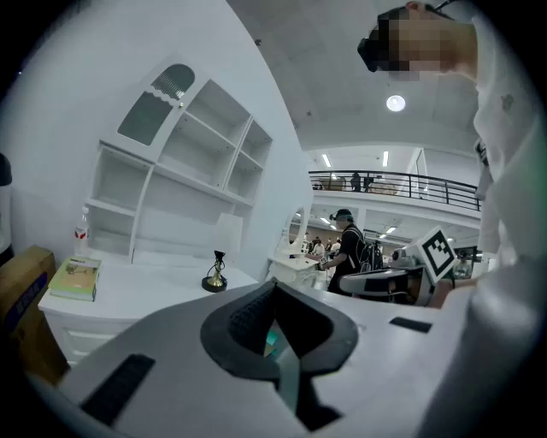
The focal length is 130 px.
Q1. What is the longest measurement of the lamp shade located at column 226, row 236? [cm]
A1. 17.3 cm

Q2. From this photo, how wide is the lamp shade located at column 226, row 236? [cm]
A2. 12.0 cm

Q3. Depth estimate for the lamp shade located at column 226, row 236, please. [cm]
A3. 56.6 cm

